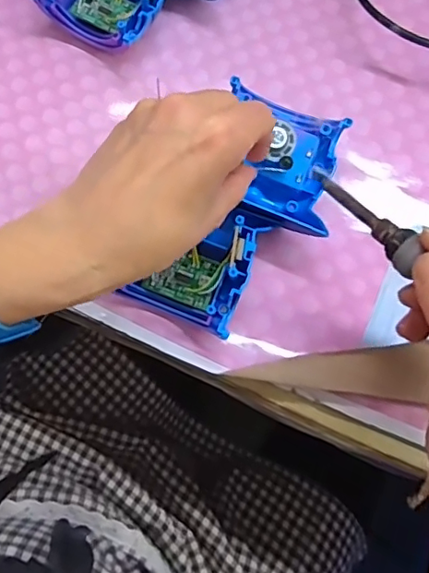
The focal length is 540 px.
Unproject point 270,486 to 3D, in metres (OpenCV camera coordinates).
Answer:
(0.050, 0.182, 0.572)

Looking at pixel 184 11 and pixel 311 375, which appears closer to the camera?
pixel 311 375

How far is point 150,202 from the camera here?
235 mm

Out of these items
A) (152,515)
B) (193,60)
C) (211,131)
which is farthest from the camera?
(152,515)

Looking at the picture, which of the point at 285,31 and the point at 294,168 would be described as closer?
the point at 294,168

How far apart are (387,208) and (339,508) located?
0.32 metres

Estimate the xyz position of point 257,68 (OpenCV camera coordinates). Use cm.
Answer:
(3.2, -16.0, 38.0)

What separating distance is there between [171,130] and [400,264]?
0.13 metres

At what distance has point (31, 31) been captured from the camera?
37.4 centimetres

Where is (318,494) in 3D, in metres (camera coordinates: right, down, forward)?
(0.094, 0.186, 0.570)

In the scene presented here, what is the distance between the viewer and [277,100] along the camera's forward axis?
37.6 cm

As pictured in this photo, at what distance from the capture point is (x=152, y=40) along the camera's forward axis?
0.38 metres

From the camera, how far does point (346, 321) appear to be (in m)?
0.36

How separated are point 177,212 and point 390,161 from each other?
20.3 centimetres

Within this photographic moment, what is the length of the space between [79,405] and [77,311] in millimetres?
204

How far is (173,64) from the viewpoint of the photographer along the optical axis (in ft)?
1.25

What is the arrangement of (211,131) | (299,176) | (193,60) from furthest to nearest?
(193,60) > (299,176) > (211,131)

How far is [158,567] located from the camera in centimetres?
43.0

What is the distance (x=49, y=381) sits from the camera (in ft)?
1.73

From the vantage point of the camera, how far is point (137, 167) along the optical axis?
234 millimetres

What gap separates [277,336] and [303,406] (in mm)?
44

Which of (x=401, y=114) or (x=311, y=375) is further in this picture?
(x=401, y=114)

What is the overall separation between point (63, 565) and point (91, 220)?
22.5 centimetres
